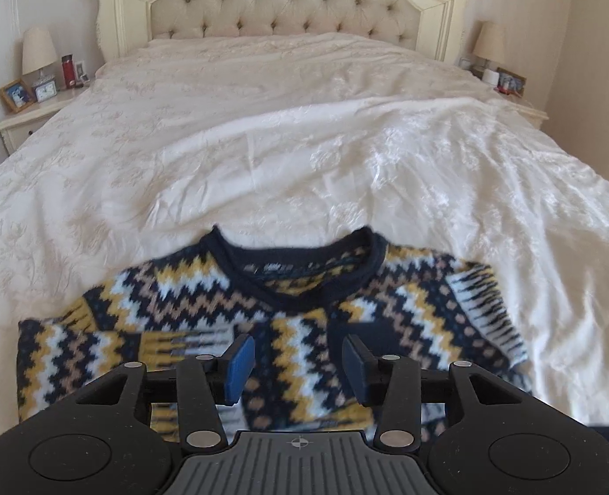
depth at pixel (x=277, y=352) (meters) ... 0.256
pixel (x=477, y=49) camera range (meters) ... 1.363
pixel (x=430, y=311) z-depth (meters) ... 0.297
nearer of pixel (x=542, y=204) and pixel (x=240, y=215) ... pixel (x=240, y=215)
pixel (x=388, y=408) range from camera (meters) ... 0.070
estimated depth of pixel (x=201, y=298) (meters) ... 0.284
